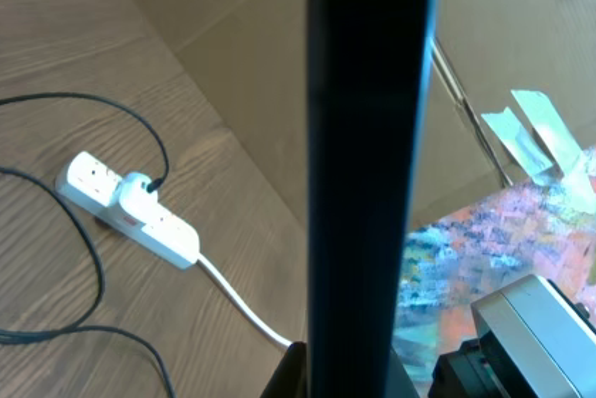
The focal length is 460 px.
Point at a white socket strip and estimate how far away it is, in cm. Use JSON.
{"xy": [112, 195], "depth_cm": 55.8}
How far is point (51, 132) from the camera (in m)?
0.558
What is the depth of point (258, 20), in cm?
88.2
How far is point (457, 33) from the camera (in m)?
0.862
